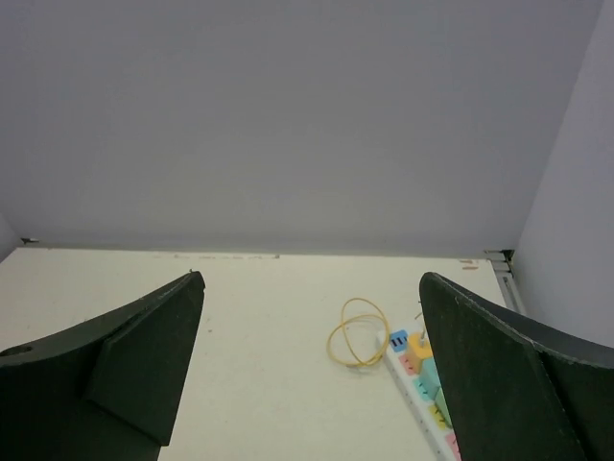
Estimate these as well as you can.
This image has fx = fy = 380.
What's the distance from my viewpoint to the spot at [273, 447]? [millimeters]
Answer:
About 520 millimeters
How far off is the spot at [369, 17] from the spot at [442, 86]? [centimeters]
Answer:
About 15.7 centimeters
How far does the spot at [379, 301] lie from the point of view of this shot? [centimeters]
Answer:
About 71.0 centimeters
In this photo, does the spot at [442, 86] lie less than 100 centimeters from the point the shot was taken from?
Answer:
Yes
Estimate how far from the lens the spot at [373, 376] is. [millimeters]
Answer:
About 593 millimeters
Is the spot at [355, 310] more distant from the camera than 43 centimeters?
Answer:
Yes
